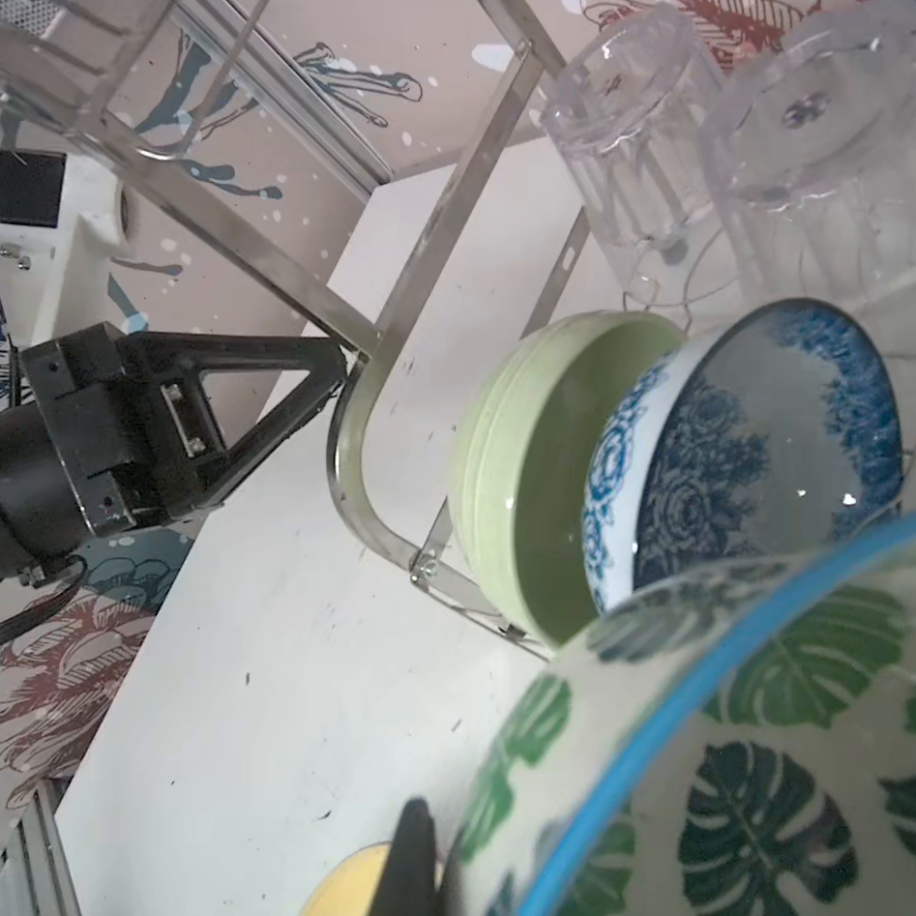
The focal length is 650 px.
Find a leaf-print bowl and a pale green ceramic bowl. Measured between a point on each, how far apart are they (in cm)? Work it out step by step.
Leaf-print bowl: at (819, 801), depth ≈ 12.4 cm
Pale green ceramic bowl: at (568, 374), depth ≈ 19.7 cm
Gap across the image ≈ 9.2 cm
Depth gap = 19.7 - 12.4 = 7.3 cm
Distance = √(gap across the image² + depth gap²) = √(9.2² + 7.3²) = 11.7 cm
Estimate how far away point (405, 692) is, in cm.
39.2
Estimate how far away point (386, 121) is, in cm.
71.6
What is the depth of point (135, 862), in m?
0.507
